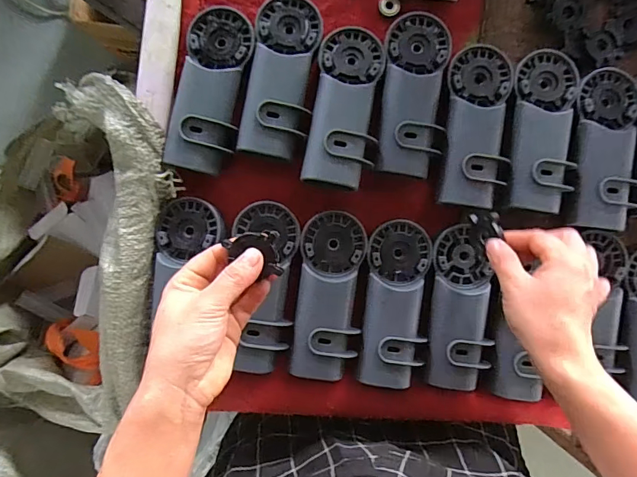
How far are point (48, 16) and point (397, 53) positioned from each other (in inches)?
45.85

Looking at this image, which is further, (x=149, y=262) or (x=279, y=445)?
(x=279, y=445)

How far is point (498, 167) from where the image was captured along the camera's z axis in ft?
1.33

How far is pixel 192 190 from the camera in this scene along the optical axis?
418mm

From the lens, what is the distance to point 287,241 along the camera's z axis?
405 mm

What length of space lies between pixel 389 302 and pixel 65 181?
0.51m

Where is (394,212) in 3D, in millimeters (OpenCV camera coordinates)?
(80, -27, 436)

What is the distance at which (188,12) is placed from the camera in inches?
16.26

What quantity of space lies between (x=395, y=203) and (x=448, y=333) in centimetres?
14.4

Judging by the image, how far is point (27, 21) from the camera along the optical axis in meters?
1.06

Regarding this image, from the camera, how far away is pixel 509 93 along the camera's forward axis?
412 mm

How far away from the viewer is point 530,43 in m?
0.43

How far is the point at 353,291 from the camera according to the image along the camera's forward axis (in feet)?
1.33

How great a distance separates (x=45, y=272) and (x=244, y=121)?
1.428 ft

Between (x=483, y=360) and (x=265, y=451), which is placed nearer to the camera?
(x=483, y=360)

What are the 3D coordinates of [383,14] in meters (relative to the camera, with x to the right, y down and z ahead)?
(0.067, -0.233, 0.428)

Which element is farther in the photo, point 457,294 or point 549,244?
point 457,294

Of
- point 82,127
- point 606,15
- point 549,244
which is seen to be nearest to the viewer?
point 549,244

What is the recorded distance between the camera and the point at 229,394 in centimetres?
39.0

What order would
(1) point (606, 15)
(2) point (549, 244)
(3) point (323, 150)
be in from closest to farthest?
(2) point (549, 244) < (3) point (323, 150) < (1) point (606, 15)

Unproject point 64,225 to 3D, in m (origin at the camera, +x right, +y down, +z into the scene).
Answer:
(-0.353, -0.019, 0.578)

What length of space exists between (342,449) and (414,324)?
138 mm

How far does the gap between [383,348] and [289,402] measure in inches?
4.26
